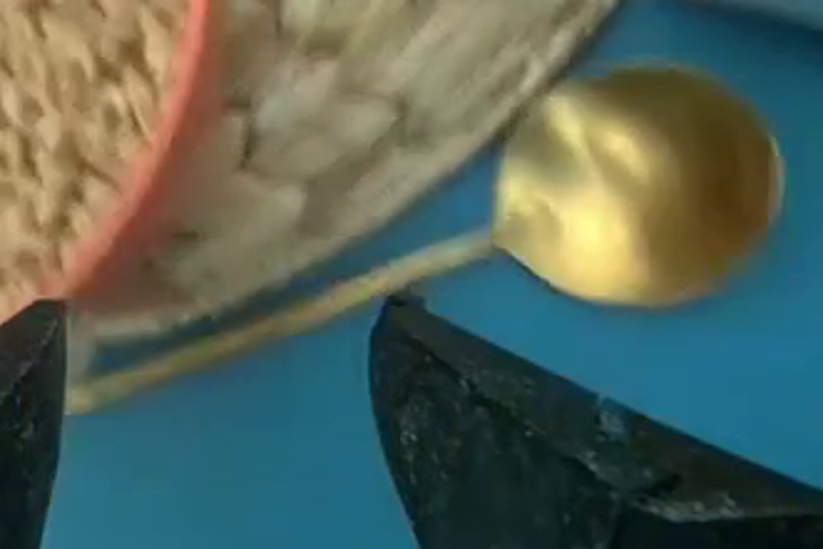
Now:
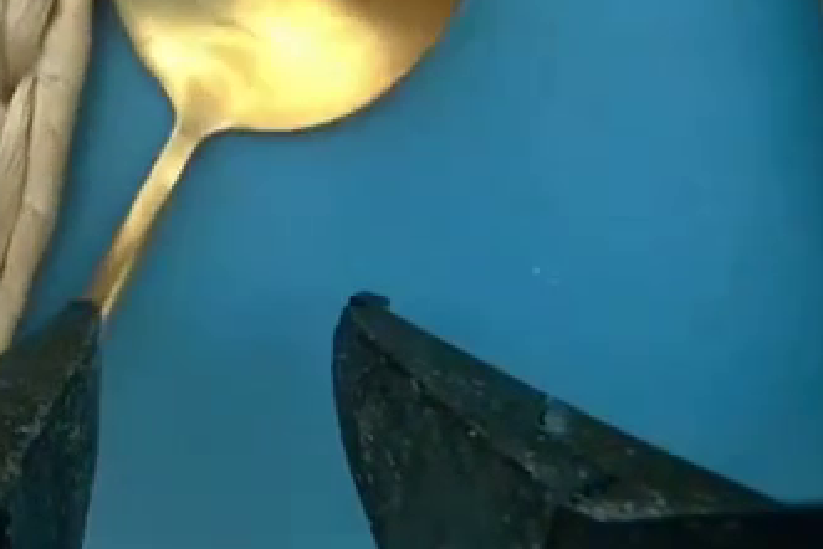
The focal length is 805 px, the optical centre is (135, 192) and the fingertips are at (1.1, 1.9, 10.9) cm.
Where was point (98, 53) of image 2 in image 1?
[469, 169]
